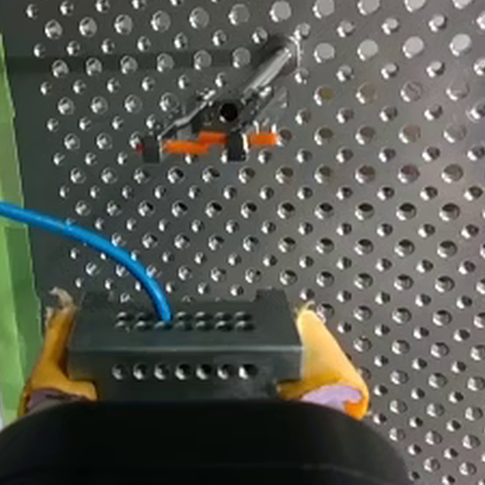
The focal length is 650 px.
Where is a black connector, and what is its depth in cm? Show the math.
Location: (184, 341)
Endpoints: (69, 348), (300, 345)
Span in pixels = √((300 − 69)² + (348 − 345)²) = 231 px
Real span ≈ 4.0 cm
Depth = focal length × real span / span in pixels = 650 × 4.0 / 231 = 11.3 cm
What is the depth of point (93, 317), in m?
0.121
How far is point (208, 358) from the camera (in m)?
0.111
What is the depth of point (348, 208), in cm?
33.8
